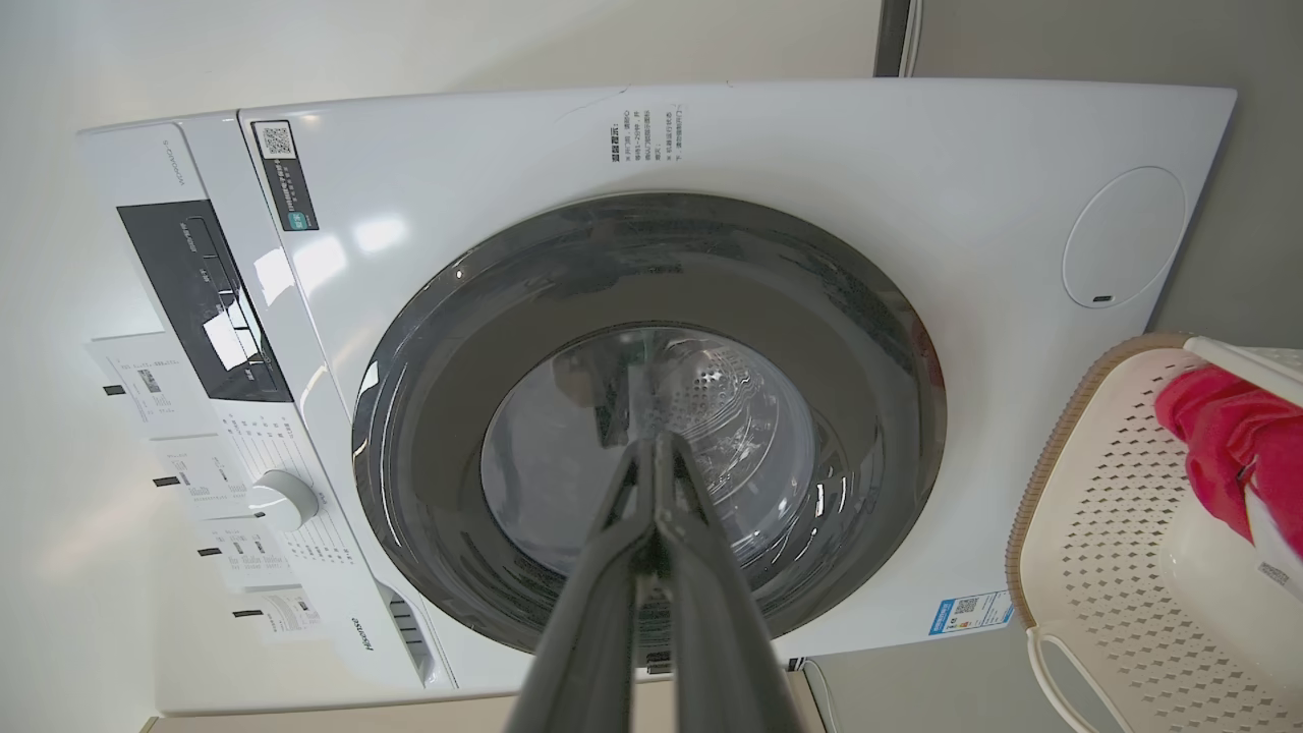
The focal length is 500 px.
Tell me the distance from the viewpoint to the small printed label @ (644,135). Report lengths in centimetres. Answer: 31.3 cm
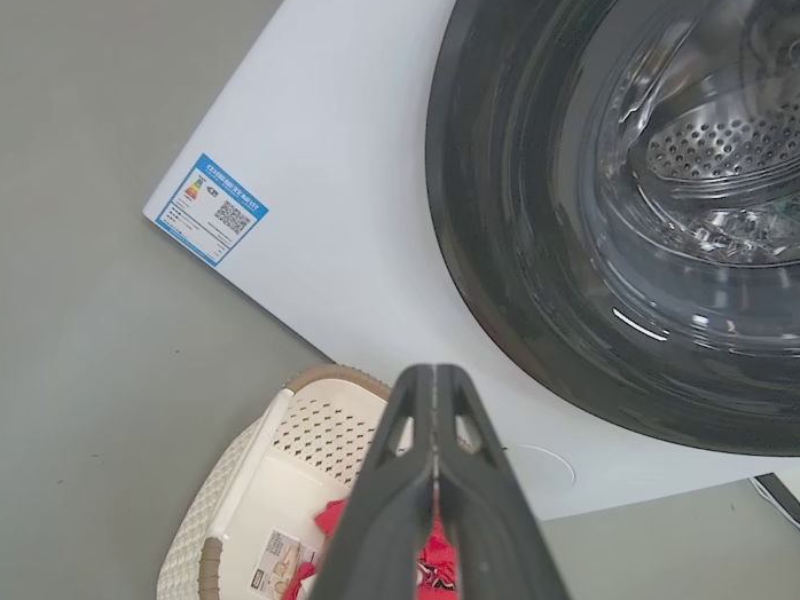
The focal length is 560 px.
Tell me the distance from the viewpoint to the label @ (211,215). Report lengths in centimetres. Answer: 49.9 cm
